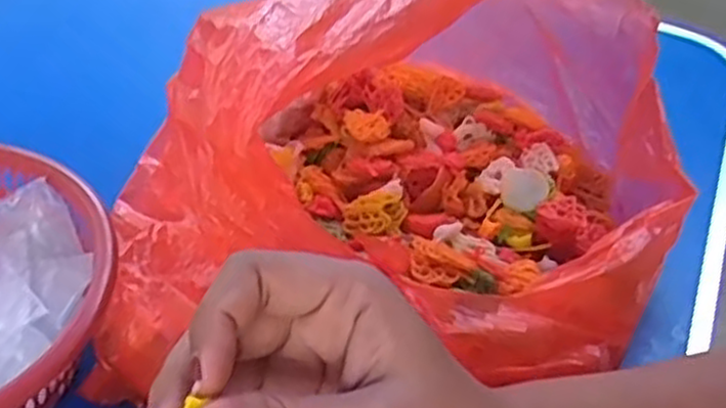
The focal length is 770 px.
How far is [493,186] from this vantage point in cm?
46.8

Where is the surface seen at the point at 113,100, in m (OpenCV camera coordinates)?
(-0.250, -0.104, 0.776)

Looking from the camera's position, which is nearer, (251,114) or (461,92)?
(251,114)

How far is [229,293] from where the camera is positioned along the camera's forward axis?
0.789 feet

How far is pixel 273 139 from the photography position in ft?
1.62

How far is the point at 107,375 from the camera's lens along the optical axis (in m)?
0.38

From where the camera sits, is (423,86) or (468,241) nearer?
(468,241)

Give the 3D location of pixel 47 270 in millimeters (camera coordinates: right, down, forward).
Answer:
(-163, 34, 403)

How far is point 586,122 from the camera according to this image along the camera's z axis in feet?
1.59

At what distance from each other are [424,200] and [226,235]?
15.2 centimetres

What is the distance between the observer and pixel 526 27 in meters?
0.48

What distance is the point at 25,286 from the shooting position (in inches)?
15.37

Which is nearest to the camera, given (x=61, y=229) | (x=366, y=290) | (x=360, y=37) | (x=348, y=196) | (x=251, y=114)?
(x=366, y=290)

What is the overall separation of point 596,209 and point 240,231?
0.23 metres

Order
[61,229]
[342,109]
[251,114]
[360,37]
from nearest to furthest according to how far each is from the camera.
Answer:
1. [251,114]
2. [360,37]
3. [61,229]
4. [342,109]

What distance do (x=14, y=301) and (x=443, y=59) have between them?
0.31 meters

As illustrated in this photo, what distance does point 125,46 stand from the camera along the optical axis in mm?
753

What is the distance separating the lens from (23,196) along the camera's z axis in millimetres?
414

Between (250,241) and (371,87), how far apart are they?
201 millimetres

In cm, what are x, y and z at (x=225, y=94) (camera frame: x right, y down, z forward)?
(-6.0, -4.8, 34.0)

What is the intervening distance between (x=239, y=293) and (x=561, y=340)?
0.615 ft

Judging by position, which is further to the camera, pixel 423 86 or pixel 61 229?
pixel 423 86

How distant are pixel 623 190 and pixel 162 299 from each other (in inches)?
11.11
